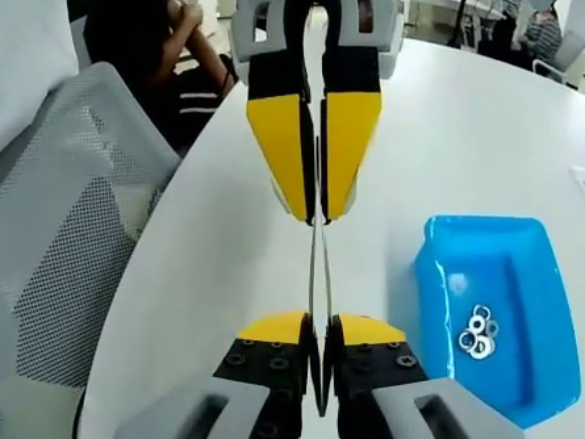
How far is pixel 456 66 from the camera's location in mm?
461

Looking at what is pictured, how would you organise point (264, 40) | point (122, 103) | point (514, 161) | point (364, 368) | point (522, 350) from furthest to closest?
point (514, 161)
point (122, 103)
point (522, 350)
point (264, 40)
point (364, 368)

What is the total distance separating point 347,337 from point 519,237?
8.10 inches

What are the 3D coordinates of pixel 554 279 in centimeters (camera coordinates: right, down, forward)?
(20.5, 5.7, 14.5)

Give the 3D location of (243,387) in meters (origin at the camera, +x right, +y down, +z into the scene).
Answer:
(-0.014, 0.044, 0.062)

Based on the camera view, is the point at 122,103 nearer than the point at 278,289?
No

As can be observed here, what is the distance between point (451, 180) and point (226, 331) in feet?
0.89

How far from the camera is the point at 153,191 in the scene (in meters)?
0.30

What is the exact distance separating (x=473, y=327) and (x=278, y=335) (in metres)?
0.18

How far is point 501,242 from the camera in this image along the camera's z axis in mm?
195

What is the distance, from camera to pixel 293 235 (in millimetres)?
247

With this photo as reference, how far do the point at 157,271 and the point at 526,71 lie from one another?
936 millimetres

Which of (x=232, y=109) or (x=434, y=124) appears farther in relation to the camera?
(x=232, y=109)

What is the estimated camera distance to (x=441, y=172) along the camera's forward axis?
280 mm

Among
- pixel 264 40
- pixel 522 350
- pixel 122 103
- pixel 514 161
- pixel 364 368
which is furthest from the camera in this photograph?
pixel 514 161

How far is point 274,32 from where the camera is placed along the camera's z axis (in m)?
0.10

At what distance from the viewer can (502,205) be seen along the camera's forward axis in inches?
9.66

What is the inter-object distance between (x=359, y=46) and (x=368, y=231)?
177mm

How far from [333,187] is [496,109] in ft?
1.51

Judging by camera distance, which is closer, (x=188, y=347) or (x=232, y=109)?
(x=188, y=347)

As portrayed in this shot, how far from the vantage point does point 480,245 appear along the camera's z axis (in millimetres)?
201

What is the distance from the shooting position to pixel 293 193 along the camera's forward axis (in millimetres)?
98

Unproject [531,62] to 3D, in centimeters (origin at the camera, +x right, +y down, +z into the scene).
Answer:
(168.0, -107.5, 116.9)
